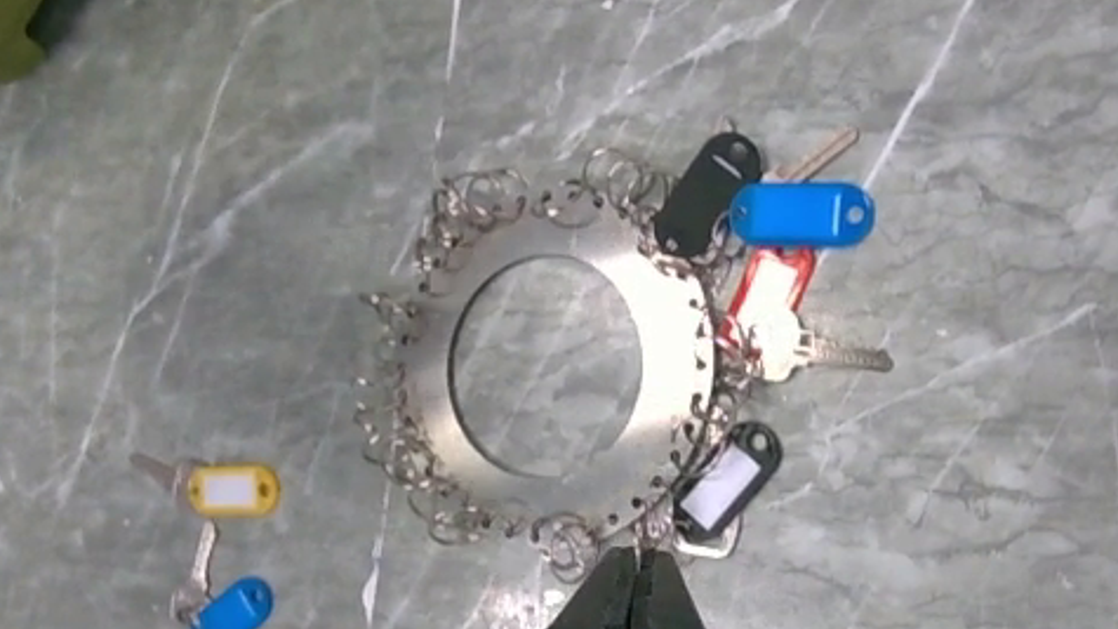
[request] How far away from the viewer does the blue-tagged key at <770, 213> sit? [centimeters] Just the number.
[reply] 31.9
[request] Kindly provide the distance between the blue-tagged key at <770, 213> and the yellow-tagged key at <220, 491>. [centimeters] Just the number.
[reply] 27.4
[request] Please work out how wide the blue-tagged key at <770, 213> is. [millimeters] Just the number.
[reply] 21
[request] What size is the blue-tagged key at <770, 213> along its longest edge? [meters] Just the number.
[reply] 0.049
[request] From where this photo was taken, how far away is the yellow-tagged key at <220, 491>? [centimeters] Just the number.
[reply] 41.5
